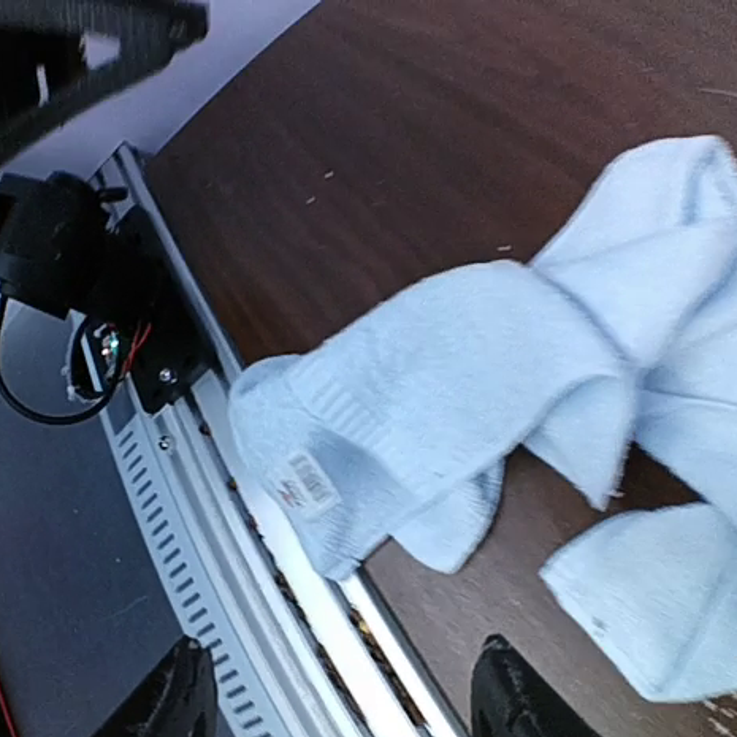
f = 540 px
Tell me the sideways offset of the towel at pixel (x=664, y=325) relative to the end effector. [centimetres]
Right by 12.9 centimetres

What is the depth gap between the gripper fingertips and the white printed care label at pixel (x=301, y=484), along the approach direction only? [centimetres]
Approx. 13.7 centimetres

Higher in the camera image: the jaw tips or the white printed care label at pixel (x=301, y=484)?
The white printed care label at pixel (x=301, y=484)

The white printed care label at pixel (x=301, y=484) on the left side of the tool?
Yes

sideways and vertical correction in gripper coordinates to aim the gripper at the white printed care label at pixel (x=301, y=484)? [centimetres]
Left by 1.6 centimetres, down by 5.2 centimetres

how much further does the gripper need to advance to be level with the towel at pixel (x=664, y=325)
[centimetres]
Approx. 11.5 centimetres

